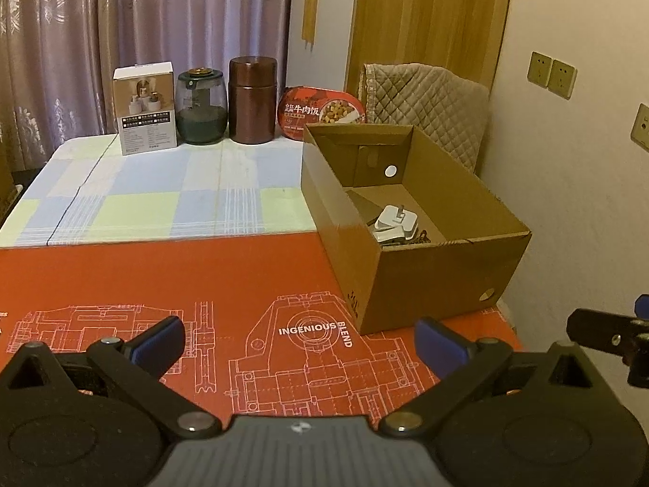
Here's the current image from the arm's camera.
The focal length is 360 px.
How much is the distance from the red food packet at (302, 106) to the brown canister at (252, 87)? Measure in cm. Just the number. 12.9
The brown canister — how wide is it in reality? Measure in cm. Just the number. 10.5
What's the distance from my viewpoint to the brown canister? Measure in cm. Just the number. 72.2
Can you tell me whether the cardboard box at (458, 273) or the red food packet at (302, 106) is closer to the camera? cardboard box
